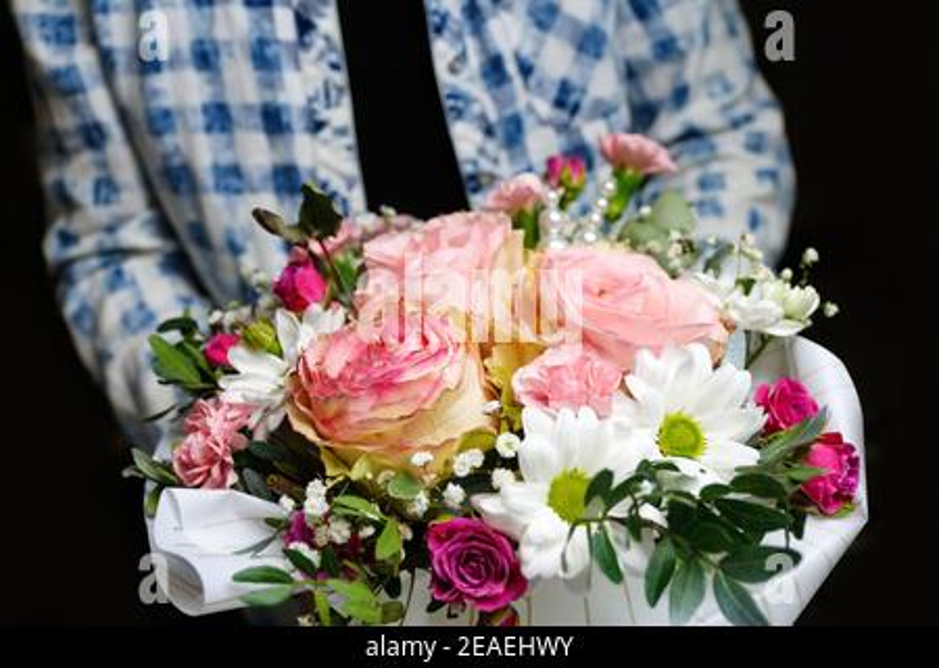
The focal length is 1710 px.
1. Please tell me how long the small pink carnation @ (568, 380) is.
0.047 meters
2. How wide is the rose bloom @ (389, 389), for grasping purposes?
0.085 meters
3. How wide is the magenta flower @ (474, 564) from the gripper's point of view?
0.048 meters
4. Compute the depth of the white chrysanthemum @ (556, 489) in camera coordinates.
0.728 meters
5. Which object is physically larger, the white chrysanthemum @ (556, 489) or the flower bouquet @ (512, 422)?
the flower bouquet
